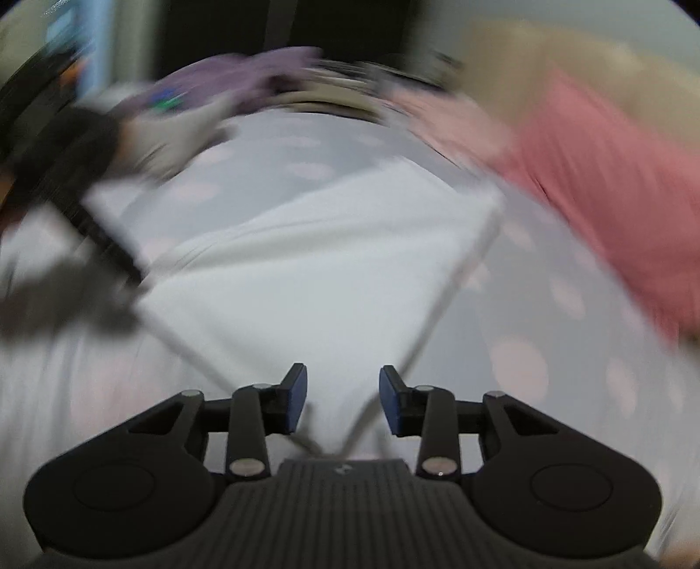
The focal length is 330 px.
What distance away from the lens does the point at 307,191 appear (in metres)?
0.404

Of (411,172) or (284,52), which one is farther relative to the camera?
(284,52)

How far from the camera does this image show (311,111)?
76.5 centimetres

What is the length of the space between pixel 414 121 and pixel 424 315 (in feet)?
2.505

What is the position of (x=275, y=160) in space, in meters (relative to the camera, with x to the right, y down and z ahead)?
(-0.117, -0.214, 0.475)

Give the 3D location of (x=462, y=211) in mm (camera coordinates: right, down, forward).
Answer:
(167, -129, 461)

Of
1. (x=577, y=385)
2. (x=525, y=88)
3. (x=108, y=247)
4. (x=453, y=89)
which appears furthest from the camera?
(x=453, y=89)

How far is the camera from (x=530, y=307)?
324mm

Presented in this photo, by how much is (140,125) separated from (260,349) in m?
0.390

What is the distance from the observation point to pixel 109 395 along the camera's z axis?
172 millimetres

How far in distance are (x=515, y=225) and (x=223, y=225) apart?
43.5 cm

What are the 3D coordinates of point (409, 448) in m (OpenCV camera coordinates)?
(0.036, 0.091, 0.183)

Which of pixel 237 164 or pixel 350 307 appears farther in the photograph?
pixel 237 164

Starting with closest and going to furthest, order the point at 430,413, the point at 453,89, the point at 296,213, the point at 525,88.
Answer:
the point at 430,413
the point at 296,213
the point at 525,88
the point at 453,89

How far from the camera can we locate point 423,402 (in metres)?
0.096

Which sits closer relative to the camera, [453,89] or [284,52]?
[284,52]

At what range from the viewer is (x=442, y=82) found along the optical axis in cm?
126.1

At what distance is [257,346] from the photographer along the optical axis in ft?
0.731

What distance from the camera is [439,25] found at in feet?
4.449

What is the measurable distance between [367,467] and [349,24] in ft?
7.277

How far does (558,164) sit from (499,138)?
17.6 cm

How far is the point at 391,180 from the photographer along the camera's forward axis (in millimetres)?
478

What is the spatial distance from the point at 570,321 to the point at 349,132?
22.92 inches
